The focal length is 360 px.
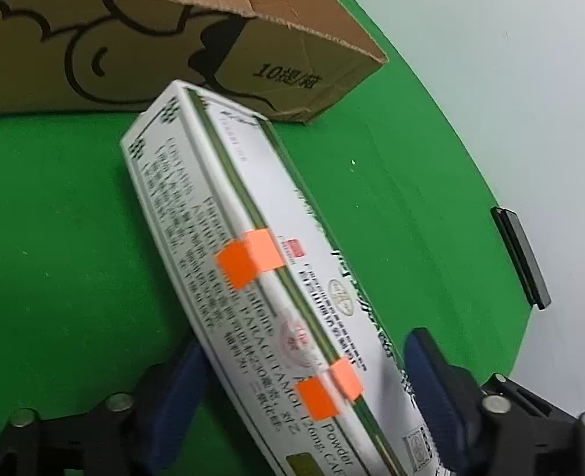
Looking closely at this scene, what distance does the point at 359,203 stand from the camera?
246mm

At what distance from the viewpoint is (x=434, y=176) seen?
378 mm

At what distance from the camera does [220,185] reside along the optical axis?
10.4 cm

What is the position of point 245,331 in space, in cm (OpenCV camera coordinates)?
(-1.4, 2.7, 10.0)

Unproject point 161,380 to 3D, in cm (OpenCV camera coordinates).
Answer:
(-3.4, 3.7, 8.4)

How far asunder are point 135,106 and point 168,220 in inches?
3.32

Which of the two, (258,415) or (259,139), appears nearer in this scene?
(258,415)

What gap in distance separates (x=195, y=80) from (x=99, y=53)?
54 millimetres

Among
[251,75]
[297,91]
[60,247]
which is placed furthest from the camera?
[297,91]

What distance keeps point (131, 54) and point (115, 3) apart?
0.099 ft

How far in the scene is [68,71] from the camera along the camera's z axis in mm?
116

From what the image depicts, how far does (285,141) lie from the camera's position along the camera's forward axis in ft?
0.732

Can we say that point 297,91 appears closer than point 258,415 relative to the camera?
No

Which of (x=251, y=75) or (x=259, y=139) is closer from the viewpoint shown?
(x=259, y=139)

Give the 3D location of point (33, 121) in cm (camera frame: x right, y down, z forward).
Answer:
(-11.4, -5.0, 12.1)

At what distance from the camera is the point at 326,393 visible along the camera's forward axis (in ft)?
0.292

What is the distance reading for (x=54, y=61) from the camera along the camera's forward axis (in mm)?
107

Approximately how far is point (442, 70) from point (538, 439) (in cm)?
67.7

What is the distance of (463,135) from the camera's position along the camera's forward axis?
58.1 centimetres

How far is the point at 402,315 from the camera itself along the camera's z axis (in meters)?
0.219

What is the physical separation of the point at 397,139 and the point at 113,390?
0.341 metres

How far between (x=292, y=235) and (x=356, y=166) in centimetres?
16.7

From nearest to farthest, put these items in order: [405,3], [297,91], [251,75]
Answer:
[251,75], [297,91], [405,3]
